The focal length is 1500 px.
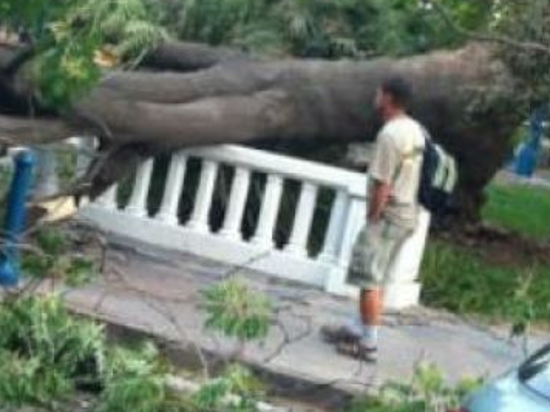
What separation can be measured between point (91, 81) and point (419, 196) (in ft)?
7.36

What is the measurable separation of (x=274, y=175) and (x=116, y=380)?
4417mm

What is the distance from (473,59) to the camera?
13203mm

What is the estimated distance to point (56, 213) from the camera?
9.70m

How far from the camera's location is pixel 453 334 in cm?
1048

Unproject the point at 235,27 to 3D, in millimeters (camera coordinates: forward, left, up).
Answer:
(13632, 359, 1632)

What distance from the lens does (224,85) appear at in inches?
459

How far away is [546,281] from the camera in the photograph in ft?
45.3

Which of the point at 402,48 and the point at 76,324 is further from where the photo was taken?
the point at 402,48

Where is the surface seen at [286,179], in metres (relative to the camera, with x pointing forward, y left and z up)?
(11.83, -0.09, 0.21)

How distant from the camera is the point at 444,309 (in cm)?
1152

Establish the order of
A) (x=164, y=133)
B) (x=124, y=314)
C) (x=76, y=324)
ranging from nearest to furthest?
(x=76, y=324) → (x=124, y=314) → (x=164, y=133)

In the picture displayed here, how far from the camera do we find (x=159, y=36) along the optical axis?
340 inches

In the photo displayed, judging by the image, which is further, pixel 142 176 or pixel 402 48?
pixel 402 48

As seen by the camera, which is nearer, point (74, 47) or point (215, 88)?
point (74, 47)

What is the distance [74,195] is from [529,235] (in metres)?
8.22

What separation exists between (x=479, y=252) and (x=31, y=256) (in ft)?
23.7

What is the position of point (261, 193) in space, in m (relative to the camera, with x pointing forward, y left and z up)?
(11.97, 0.11, 0.10)

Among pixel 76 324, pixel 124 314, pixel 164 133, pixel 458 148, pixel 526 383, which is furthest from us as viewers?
pixel 458 148

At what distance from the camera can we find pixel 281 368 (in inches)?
327

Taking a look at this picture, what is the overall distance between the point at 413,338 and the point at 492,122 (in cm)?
401

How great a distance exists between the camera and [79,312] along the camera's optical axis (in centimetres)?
869

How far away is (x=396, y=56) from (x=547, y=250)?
2979 millimetres
